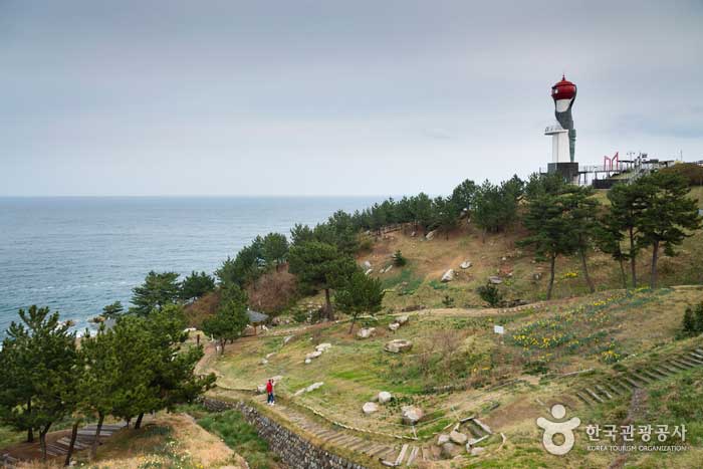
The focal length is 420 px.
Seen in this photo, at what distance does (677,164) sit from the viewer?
62188mm

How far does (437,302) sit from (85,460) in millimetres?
35881

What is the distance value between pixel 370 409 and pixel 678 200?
3036cm

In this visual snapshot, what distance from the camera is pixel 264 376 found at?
3058cm

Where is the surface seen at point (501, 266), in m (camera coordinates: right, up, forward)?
(19.32, -4.14, 53.50)

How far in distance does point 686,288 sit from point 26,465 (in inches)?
1627

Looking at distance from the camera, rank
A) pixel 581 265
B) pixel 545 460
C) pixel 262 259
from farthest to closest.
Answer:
pixel 262 259
pixel 581 265
pixel 545 460

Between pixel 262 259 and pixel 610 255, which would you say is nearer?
pixel 610 255

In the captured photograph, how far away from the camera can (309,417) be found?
22.0 metres

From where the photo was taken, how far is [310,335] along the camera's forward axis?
38500mm

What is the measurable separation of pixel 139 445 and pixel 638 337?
88.2ft

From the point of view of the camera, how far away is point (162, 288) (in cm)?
5862

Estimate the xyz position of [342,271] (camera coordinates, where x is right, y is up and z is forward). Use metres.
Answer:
(-0.85, -3.69, 41.28)

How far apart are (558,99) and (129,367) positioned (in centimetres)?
7374

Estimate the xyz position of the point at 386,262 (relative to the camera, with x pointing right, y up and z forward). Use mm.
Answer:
(5448, -4422, 65375)

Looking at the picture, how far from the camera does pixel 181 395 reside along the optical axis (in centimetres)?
2205

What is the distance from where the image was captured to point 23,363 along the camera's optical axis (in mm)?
19344

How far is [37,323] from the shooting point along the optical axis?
805 inches

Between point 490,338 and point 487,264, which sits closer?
point 490,338

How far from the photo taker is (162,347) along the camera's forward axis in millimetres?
23812

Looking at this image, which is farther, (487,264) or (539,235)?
(487,264)

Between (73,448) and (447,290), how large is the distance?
129ft

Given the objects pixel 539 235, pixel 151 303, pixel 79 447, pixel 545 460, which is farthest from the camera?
pixel 151 303
